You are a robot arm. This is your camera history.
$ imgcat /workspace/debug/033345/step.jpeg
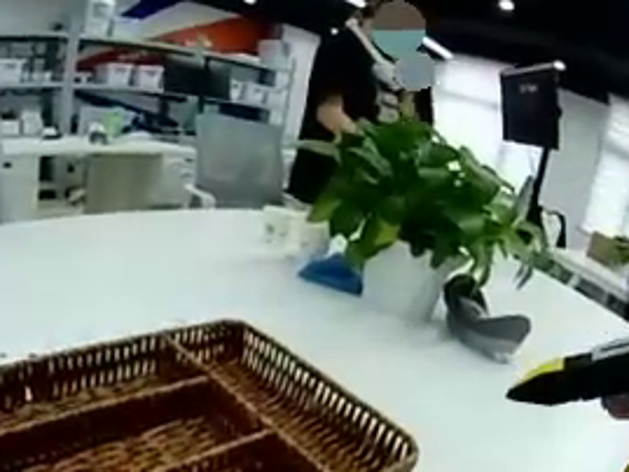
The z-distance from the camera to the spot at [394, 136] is 0.82 m.
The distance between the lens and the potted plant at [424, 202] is 0.73 m.
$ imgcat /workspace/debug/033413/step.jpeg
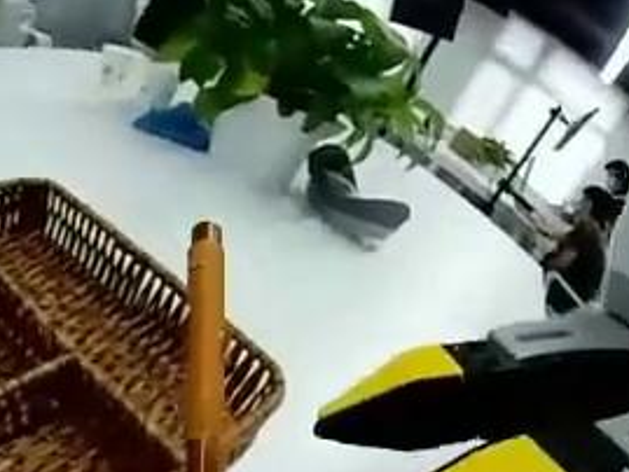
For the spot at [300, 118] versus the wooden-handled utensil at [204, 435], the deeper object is the spot at [300, 118].
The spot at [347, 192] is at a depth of 0.71 m.
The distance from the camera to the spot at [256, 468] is 0.27 m.
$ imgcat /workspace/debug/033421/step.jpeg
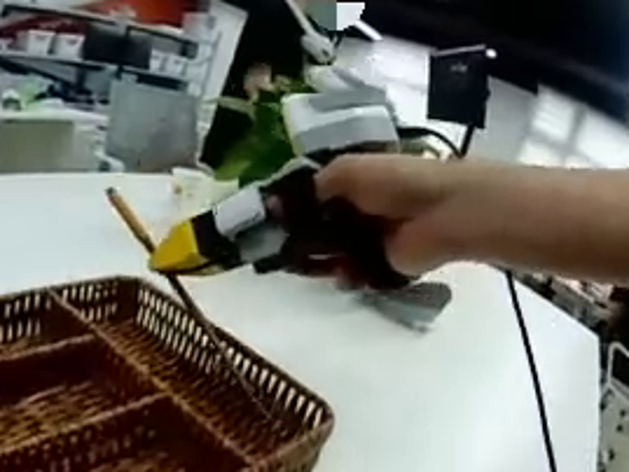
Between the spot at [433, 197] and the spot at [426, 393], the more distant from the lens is the spot at [426, 393].
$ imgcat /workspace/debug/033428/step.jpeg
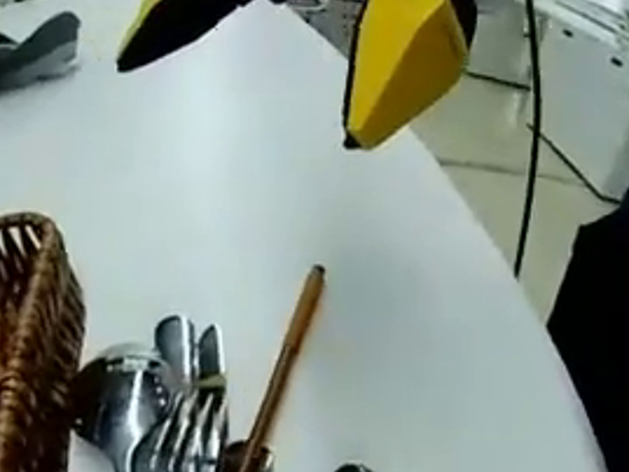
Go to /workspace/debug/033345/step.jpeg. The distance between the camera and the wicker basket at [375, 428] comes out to 0.40 m.
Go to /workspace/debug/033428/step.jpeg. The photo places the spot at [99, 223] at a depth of 0.29 m.
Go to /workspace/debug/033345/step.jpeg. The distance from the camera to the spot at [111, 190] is 3.17 m.
